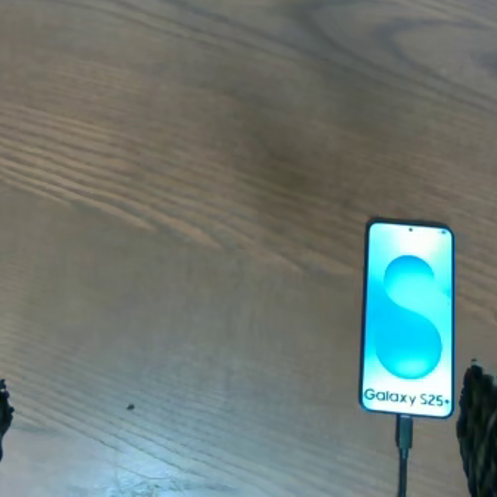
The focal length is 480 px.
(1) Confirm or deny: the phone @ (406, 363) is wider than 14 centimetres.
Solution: no
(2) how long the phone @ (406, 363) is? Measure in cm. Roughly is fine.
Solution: 16 centimetres
